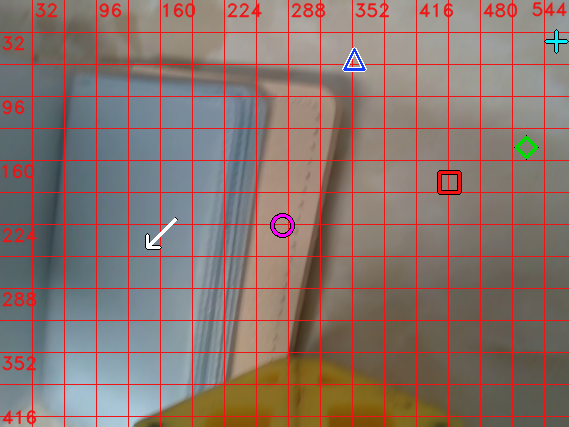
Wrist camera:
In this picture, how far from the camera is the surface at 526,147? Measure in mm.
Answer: 73 millimeters
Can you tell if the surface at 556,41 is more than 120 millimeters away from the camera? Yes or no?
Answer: no
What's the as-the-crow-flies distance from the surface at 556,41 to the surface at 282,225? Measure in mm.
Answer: 60 millimeters
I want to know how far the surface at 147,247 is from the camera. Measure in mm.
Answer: 100 millimeters
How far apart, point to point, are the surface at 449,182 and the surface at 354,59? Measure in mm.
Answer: 32 millimeters
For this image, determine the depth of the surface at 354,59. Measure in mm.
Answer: 88 millimeters
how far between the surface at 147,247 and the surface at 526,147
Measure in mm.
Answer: 82 millimeters
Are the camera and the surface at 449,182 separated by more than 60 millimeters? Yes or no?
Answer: yes
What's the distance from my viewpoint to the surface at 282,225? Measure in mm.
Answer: 90 millimeters
